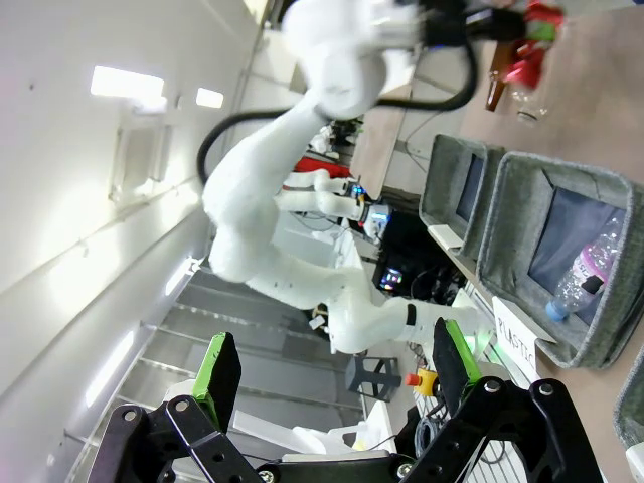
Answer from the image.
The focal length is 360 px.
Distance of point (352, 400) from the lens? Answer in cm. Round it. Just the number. 404
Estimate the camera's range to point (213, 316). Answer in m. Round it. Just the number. 4.66
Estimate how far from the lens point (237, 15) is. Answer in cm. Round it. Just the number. 413
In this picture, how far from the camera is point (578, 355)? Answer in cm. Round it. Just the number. 32
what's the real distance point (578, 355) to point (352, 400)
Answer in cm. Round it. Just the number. 408
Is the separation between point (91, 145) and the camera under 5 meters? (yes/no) Yes
